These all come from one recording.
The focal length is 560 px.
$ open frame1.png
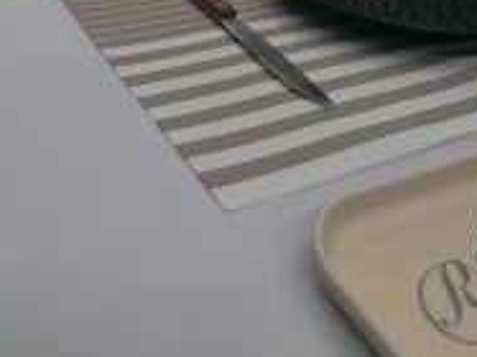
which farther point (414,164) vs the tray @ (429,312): Point (414,164).
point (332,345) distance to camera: 0.193m.
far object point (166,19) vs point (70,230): Point (166,19).
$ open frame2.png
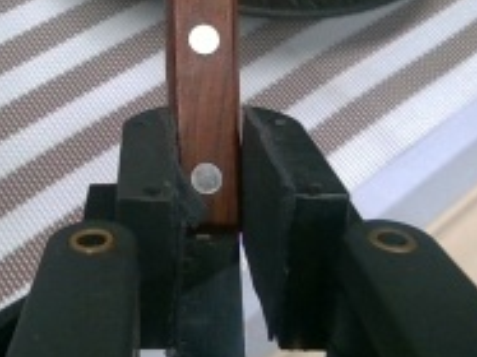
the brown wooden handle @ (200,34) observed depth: 0.096m.
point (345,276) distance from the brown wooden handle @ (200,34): 0.047m.
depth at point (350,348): 0.079m.
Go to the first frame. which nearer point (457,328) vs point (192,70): Point (457,328).
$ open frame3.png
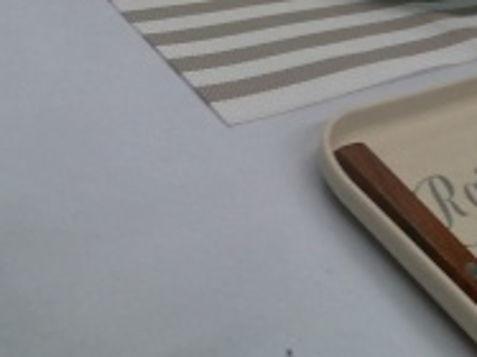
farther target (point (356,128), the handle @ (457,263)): Point (356,128).
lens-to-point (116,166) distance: 0.198m.
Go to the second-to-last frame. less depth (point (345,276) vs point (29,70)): Point (345,276).
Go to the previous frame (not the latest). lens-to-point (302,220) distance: 0.079m.
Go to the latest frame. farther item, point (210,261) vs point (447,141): Point (447,141).
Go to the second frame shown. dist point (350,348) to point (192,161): 0.038m.
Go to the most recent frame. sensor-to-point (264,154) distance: 0.224m.
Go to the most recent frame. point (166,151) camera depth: 0.211m.
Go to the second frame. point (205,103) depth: 0.096m.
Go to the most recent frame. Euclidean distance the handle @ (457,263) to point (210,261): 0.079m.
